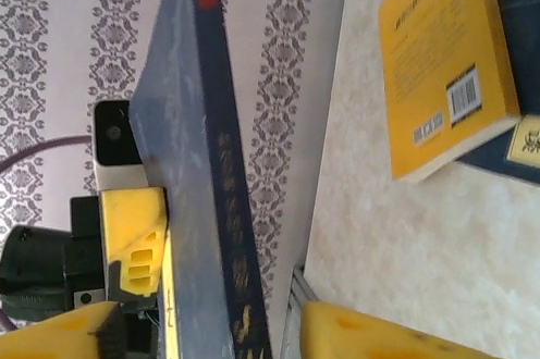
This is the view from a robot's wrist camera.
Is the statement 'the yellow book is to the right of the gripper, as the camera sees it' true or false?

True.

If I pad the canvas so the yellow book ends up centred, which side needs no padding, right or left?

Left.

